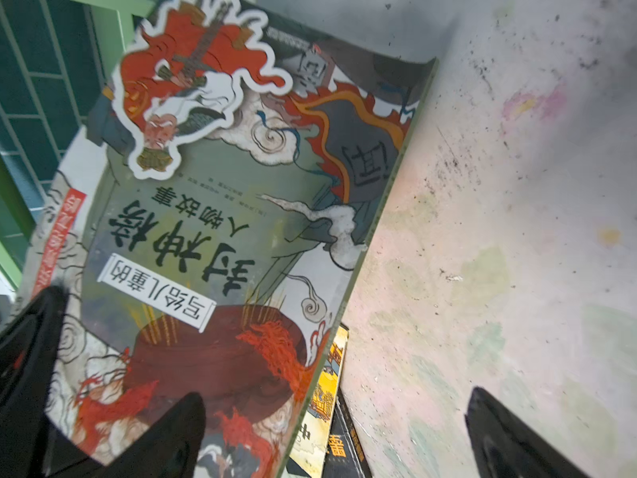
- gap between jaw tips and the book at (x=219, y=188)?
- roughly 112 millimetres
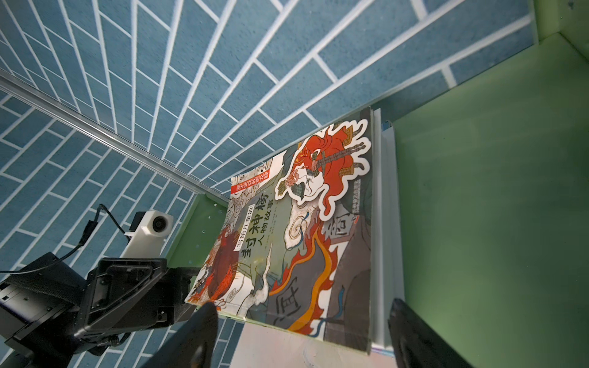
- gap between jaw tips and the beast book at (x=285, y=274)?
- roughly 76 millimetres
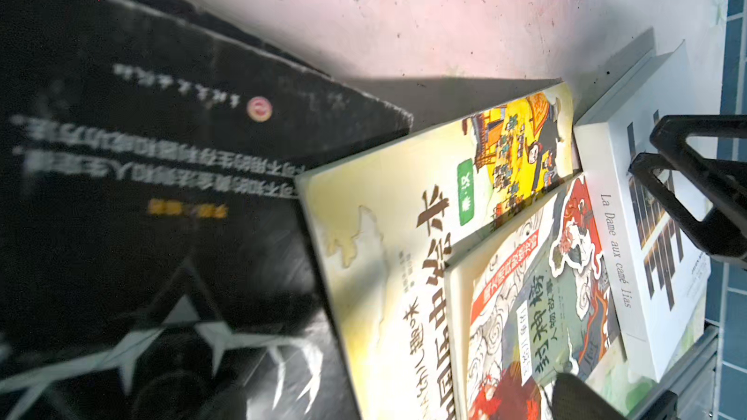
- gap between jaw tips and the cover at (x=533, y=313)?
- roughly 145 millimetres
